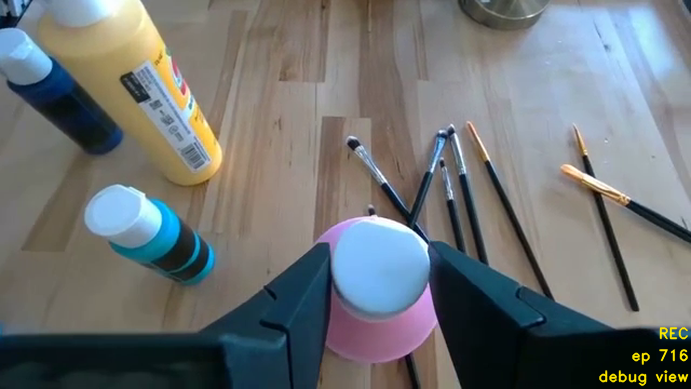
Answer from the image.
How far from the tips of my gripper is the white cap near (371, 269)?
about 1.7 cm
